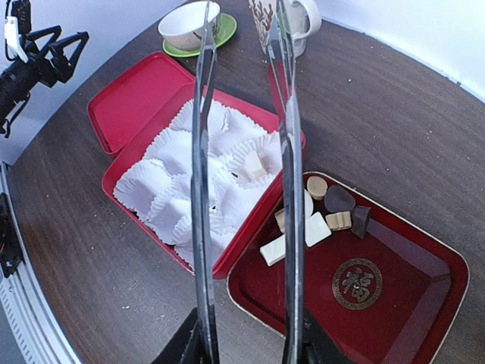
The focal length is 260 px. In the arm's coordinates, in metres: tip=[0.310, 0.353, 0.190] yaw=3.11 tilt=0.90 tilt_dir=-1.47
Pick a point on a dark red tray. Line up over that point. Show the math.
Dark red tray: pixel (409, 303)
Where the gripper would land: (277, 308)
Offset right in the image ≈ 0.144 m
Offset up in the image ≈ -0.013 m
Image right, in the arm's axes = (cos(yaw), sin(yaw)) = (cos(3.11), sin(3.11)) = (-1.000, 0.032)
Image up, in the arm's axes = (-sin(yaw), cos(yaw)) = (-0.032, -1.000)
Move = offset right · image right + offset up · image up = 0.144 · (-1.000, 0.032) + (-0.013) · (-0.032, -1.000) = (-0.144, 0.018) m
Target = tip + move = (0.310, 0.353) + (-0.144, 0.018) = (0.166, 0.371) m
Distance to move = √((-0.144)² + 0.018²) = 0.145 m
Lined up to begin with (within 0.02 m)? 0.145 ≥ 0.02, so no
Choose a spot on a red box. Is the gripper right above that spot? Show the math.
Red box: pixel (250, 228)
Where the gripper would land: (277, 308)
Offset right in the image ≈ -0.020 m
Offset up in the image ≈ 0.078 m
Image right, in the arm's axes = (cos(yaw), sin(yaw)) = (cos(3.11), sin(3.11)) = (-1.000, 0.032)
Image up, in the arm's axes = (-sin(yaw), cos(yaw)) = (-0.032, -1.000)
Move = offset right · image right + offset up · image up = -0.020 · (-1.000, 0.032) + 0.078 · (-0.032, -1.000) = (0.018, -0.079) m
Target = tip + move = (0.310, 0.353) + (0.018, -0.079) = (0.328, 0.274) m
Distance to move = √(0.018² + (-0.079)²) = 0.081 m
Lined up (within 0.02 m)? 0.081 ≥ 0.02, so no
